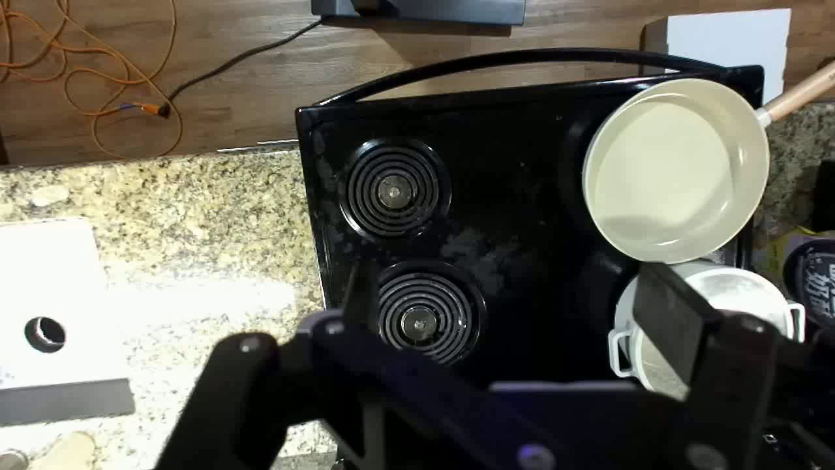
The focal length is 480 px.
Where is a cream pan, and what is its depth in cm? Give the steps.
Location: (671, 169)
Edge pixels: (703, 79), (721, 245)
Size in pixels = √((721 - 703)² + (245 - 79)²) = 167 px
Real size ≈ 26.6 cm
Distance from the camera = focal length · real size / size in pixels = 480 · 26.6 / 167 = 76.5 cm
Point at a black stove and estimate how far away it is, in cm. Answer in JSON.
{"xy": [522, 195], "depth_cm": 80.3}
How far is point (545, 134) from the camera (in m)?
0.779
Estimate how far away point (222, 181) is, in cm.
80.5
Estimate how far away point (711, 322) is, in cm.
12.5
